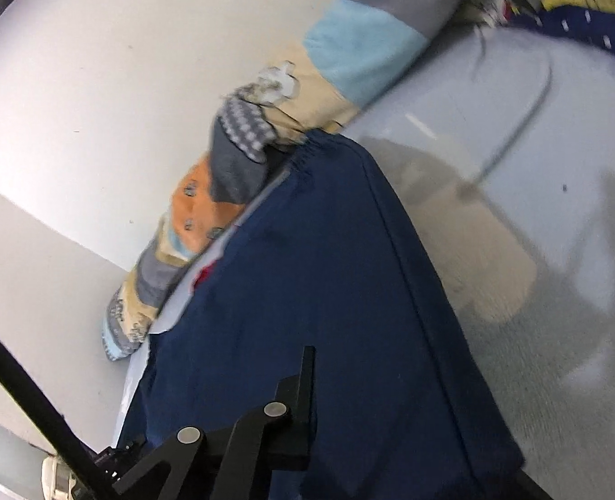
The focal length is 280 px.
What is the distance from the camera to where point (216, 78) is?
783 mm

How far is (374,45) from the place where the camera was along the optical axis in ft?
0.865

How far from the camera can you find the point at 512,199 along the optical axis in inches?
4.26

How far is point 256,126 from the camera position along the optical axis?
1.191 ft

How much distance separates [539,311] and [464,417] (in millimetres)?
48

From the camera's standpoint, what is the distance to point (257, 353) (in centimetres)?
19.3

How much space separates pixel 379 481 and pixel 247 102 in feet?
1.523

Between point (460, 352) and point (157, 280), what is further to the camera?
point (157, 280)

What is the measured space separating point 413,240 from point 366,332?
0.054 metres

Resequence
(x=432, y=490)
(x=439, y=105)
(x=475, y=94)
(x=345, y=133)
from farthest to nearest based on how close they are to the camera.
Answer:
(x=345, y=133)
(x=439, y=105)
(x=475, y=94)
(x=432, y=490)

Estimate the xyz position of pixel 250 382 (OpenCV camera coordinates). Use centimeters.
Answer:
(-4.2, 9.4, 18.1)

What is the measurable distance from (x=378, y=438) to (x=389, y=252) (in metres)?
0.092

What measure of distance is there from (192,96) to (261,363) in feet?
3.159

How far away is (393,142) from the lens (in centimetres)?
22.3

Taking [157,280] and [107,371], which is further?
[107,371]

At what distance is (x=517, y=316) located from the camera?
8.2 cm

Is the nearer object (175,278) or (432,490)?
(432,490)

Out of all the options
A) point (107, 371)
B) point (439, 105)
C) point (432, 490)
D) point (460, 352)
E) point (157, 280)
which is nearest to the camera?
point (432, 490)

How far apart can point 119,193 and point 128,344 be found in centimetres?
64.4

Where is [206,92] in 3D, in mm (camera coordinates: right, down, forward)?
(-349, -552, 813)

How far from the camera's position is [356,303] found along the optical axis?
0.471 feet

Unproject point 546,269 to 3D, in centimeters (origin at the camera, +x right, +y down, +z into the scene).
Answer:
(9.4, 0.4, 8.0)

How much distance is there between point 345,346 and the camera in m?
0.134
